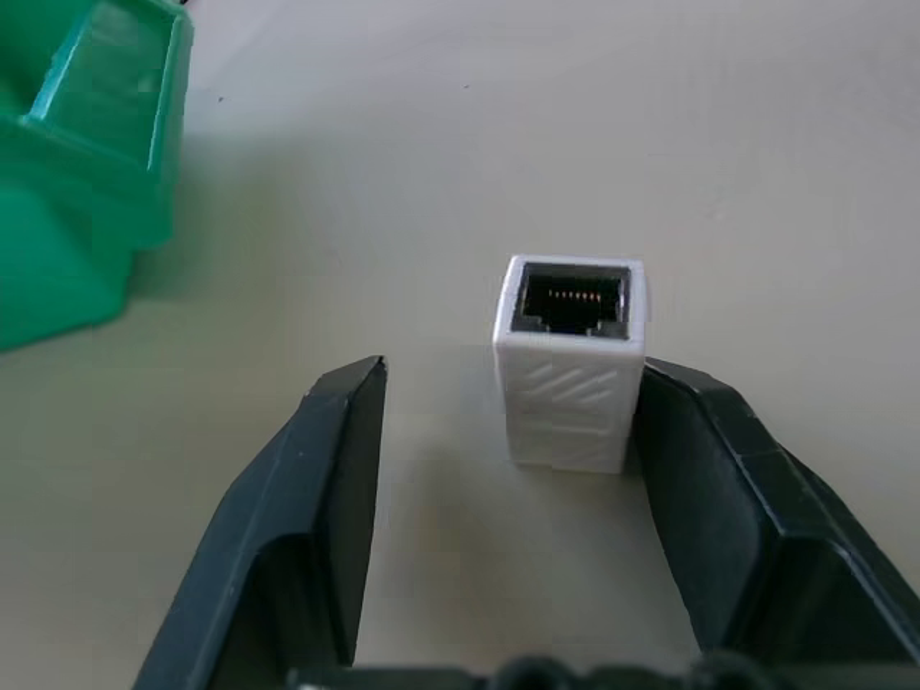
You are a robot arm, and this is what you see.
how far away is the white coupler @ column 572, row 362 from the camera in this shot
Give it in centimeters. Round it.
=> 8 centimeters.
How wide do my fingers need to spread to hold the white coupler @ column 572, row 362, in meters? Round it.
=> About 0.02 meters across.
